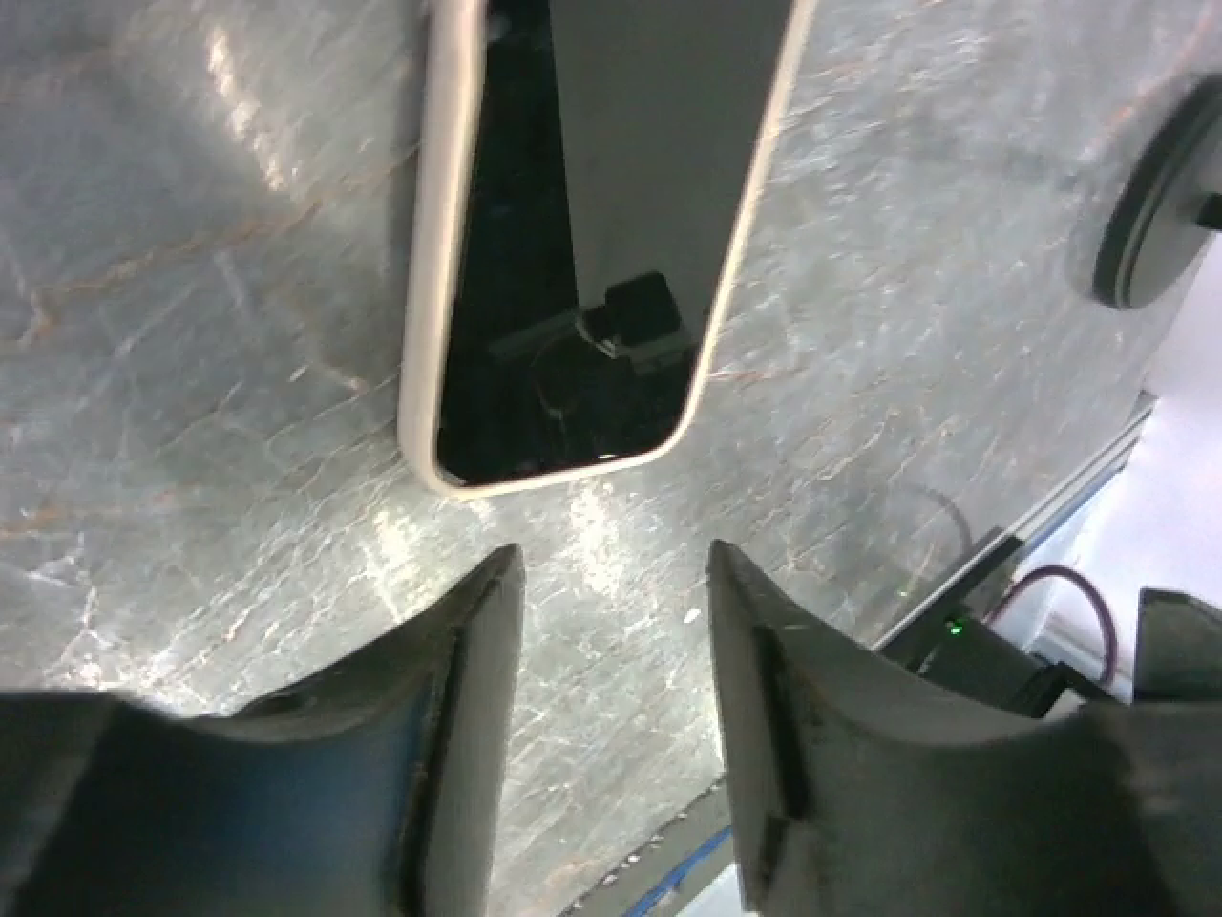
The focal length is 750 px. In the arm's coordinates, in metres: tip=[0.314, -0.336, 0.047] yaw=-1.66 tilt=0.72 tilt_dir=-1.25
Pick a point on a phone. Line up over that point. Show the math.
Phone: pixel (600, 132)
Going straight down, the gripper lands at: (533, 486)
Error right in the picture ≈ 0.019 m
Error up in the picture ≈ 0.072 m
Picture right, in the arm's axes = (cos(yaw), sin(yaw)) = (cos(-1.66), sin(-1.66)) = (-0.089, -0.996)
Picture up, in the arm's axes = (-sin(yaw), cos(yaw)) = (0.996, -0.089)
Move = error right × picture right + error up × picture up = 0.019 × (-0.089, -0.996) + 0.072 × (0.996, -0.089) = (0.070, -0.025) m
Goal = tip + move = (0.314, -0.336) + (0.070, -0.025) = (0.384, -0.361) m
Distance to move = √(0.070² + (-0.025)²) = 0.074 m
Lined up before moving (within 0.02 m)? 0.074 ≥ 0.02, so no
